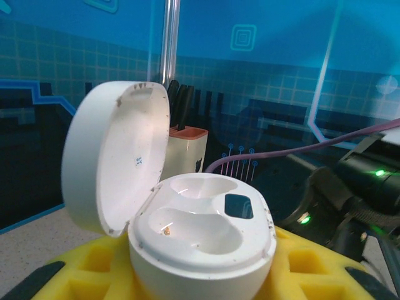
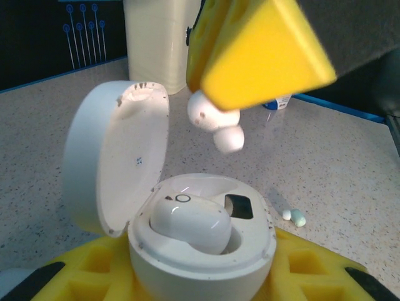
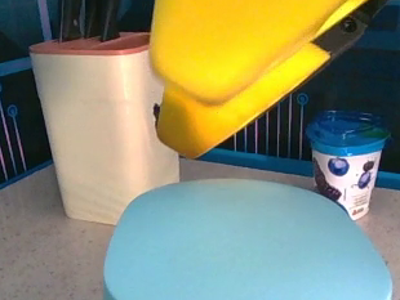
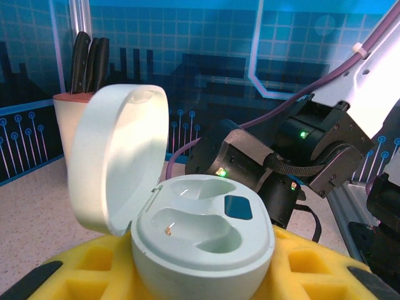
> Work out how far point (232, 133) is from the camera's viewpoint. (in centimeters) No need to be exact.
21
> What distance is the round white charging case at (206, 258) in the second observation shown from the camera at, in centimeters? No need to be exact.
5
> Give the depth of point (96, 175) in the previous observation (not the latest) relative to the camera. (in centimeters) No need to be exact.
57
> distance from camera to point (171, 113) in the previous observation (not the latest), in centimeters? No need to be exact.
16
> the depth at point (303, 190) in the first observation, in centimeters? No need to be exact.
17
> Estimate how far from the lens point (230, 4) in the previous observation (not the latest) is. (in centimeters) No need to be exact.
7
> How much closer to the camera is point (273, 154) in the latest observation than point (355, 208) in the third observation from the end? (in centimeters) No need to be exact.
10
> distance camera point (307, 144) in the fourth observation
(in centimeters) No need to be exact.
23
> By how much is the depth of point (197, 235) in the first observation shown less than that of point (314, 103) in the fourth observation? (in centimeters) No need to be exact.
20
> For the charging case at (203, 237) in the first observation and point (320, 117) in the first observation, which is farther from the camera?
point (320, 117) in the first observation
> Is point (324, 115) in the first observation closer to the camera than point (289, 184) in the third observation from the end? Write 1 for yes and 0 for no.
0
